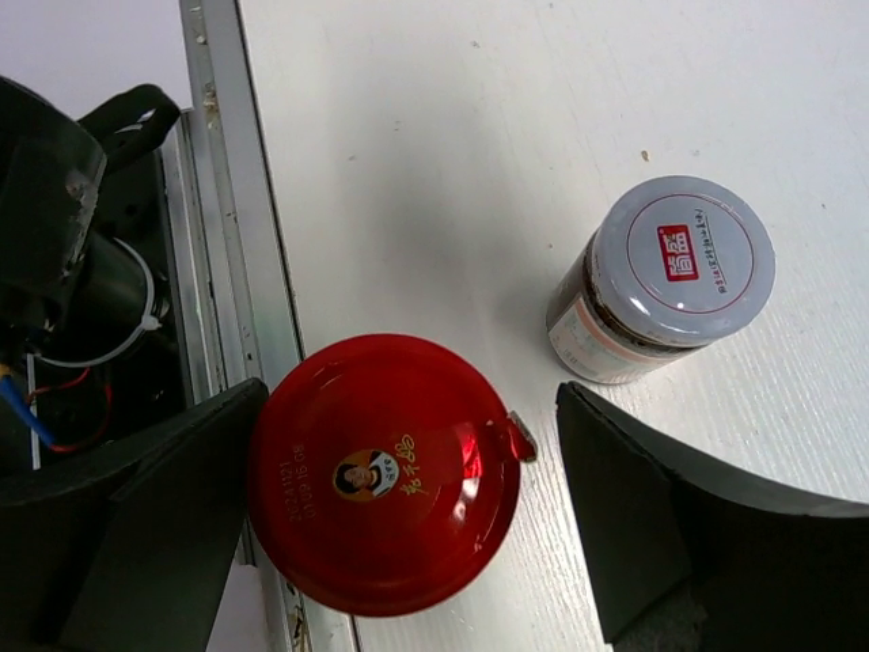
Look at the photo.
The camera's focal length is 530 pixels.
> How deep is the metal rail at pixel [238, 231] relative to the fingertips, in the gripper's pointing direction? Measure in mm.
Something like 149 mm.
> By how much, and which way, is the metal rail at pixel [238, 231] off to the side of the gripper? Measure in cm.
I'd say 10 cm to the left.
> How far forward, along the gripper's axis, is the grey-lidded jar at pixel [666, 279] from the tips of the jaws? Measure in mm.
Close to 47 mm.
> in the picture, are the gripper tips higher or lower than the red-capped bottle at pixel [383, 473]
In the picture, the gripper tips appear higher than the red-capped bottle at pixel [383, 473].
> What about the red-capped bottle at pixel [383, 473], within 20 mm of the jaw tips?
no
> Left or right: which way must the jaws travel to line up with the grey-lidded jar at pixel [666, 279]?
Right, as far as I can tell.
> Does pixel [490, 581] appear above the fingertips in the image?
No.
